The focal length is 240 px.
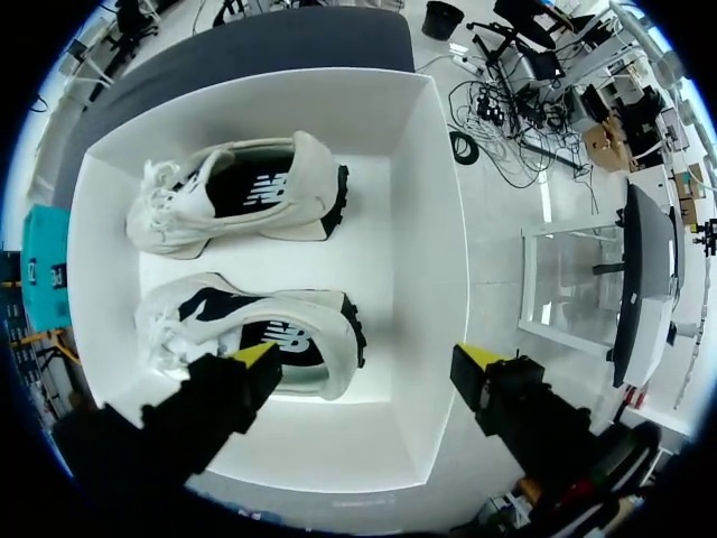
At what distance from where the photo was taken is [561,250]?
1032 millimetres

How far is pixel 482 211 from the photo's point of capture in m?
1.075

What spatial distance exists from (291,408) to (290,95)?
0.315 metres

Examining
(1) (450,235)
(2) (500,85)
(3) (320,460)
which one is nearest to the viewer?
(1) (450,235)

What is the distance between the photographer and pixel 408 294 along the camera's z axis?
0.207m

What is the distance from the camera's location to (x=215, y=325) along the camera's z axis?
0.514 feet

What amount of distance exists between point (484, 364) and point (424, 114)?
0.158 m

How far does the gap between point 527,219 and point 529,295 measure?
0.431 m

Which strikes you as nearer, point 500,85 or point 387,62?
point 387,62

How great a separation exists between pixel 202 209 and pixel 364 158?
18.1 cm

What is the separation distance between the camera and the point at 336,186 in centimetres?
17.9

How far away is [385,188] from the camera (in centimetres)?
25.4

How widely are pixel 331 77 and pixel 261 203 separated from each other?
0.135 m

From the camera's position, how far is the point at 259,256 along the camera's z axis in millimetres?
246

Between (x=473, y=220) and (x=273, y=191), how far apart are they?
3.539 feet

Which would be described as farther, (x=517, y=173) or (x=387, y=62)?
(x=517, y=173)

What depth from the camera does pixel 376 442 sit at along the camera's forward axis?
0.181m

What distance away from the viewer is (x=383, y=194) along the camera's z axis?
9.99 inches

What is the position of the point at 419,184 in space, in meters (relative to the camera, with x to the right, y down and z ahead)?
(0.042, -0.060, 0.168)

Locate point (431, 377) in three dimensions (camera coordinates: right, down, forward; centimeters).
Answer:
(4.9, 8.1, 15.1)

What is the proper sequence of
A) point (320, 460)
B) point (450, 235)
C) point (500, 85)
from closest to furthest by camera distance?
point (450, 235) < point (320, 460) < point (500, 85)

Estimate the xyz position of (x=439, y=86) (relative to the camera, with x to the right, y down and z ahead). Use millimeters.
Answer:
(449, -1044, 1049)

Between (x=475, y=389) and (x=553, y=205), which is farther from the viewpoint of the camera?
(x=553, y=205)
